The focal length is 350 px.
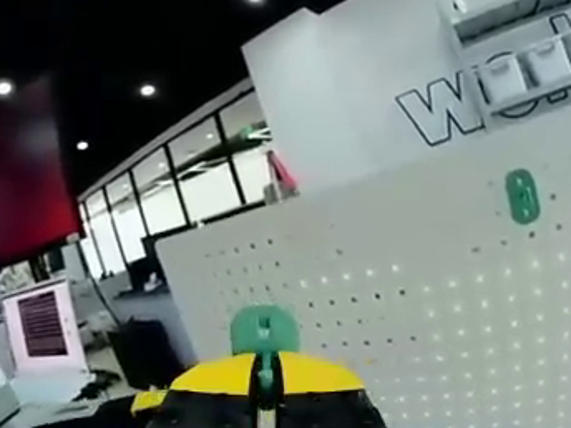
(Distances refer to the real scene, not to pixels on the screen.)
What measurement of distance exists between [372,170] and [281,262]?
237.8 centimetres

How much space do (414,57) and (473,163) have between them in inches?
99.90

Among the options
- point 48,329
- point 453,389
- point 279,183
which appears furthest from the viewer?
point 279,183

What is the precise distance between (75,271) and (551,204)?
5837mm

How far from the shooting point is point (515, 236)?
246 millimetres

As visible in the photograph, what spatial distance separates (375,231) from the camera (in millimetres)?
314

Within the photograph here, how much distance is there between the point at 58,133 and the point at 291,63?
96.32 inches

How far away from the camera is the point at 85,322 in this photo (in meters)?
3.965

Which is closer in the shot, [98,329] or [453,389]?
[453,389]

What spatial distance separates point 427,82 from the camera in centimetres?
235.7

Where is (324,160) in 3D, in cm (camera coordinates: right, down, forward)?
(30.6, -41.8, 270.9)

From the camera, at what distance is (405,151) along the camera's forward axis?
256.5 cm

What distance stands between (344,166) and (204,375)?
261.8 cm

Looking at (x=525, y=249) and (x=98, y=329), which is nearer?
(x=525, y=249)

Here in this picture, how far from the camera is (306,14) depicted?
8.441 ft

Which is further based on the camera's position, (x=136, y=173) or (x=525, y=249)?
(x=136, y=173)

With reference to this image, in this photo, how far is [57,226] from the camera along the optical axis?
0.566m

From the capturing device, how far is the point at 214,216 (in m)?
4.402

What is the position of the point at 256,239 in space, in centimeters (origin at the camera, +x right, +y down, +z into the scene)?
(-3.2, 2.9, 39.3)

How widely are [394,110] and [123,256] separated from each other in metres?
4.786

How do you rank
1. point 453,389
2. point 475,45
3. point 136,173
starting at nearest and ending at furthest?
point 453,389, point 475,45, point 136,173

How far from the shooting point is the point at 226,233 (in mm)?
415

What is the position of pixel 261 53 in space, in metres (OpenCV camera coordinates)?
(-0.199, -1.391, 2.826)
